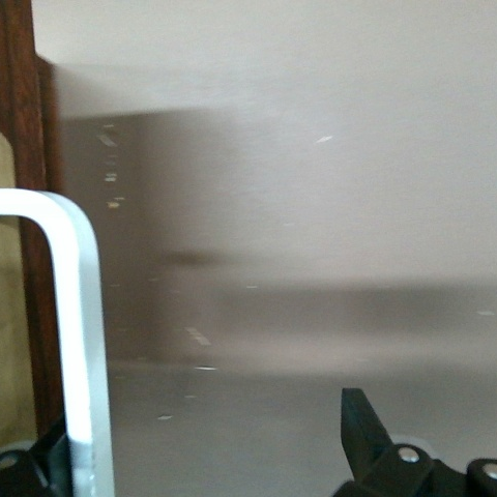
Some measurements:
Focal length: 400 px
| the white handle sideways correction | Left 3.8 cm |
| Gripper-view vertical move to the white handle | Up |
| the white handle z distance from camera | 10.7 cm |
